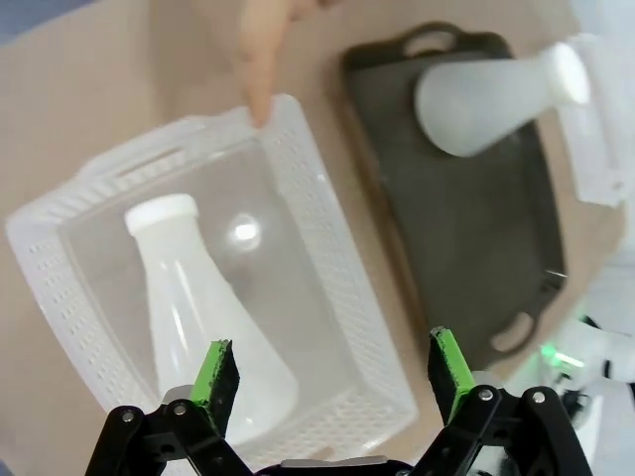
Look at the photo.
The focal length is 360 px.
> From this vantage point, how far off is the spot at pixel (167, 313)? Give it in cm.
21.2 centimetres.
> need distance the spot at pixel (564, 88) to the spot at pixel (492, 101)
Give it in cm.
7.2 centimetres.
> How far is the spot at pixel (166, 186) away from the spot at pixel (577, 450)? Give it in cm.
29.4 centimetres.
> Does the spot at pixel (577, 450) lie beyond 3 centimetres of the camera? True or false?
True.
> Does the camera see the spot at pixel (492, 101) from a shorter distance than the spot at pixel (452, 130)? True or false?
True.
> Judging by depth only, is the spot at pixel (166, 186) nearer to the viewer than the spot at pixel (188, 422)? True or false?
False.
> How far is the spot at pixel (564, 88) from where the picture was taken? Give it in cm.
21.7 centimetres.
